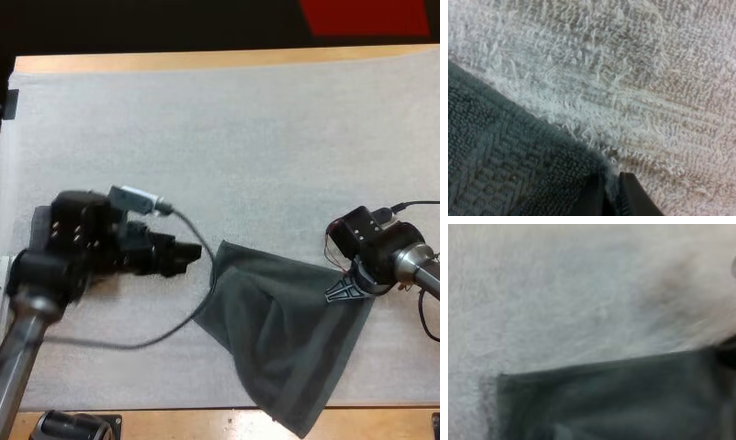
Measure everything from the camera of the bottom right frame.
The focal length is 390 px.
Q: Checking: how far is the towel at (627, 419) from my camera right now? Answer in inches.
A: 13.0 in
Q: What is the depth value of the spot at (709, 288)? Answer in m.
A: 0.504 m
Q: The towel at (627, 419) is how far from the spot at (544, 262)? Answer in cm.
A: 17.4 cm
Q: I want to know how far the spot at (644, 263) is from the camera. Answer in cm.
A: 46.1 cm
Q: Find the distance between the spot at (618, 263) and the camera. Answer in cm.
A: 44.0 cm
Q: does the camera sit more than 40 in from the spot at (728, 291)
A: no
